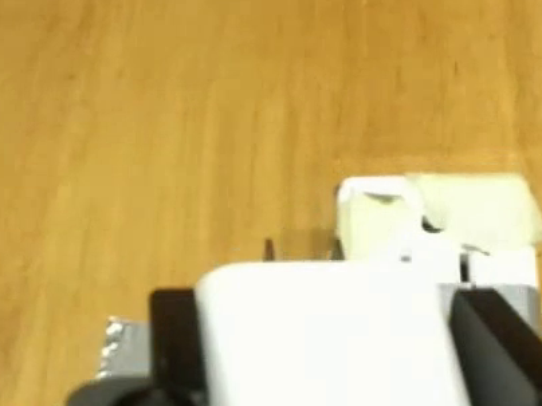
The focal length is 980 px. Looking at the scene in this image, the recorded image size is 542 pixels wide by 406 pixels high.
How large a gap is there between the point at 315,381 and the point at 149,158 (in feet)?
0.53

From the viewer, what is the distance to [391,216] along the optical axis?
0.854ft

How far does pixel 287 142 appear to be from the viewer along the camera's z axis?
294mm

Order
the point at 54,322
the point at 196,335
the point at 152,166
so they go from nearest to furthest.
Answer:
the point at 196,335, the point at 54,322, the point at 152,166

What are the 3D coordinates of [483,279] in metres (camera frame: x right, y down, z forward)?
(0.050, 0.019, 0.241)

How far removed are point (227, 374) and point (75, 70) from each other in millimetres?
201

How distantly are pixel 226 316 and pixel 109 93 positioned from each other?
17.8 cm

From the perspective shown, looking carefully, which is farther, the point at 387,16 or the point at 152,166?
the point at 387,16

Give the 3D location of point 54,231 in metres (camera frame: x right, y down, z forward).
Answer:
(-0.063, 0.008, 0.284)

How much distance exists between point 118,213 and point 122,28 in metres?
0.08

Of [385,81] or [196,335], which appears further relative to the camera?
[385,81]

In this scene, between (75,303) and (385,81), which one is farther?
(385,81)

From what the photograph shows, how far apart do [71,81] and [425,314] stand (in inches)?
7.70

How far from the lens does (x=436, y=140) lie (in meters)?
0.29

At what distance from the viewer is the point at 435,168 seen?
28.4cm

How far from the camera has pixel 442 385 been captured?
149 millimetres

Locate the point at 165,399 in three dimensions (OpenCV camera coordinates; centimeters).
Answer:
(-1.3, 2.5, 12.3)

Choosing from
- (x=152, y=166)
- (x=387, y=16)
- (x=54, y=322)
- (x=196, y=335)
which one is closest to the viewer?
(x=196, y=335)

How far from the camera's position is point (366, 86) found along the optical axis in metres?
0.30

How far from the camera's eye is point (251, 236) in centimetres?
27.5

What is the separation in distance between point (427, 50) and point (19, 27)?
0.449 feet

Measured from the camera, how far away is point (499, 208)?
0.837ft

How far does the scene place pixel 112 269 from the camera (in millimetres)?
273
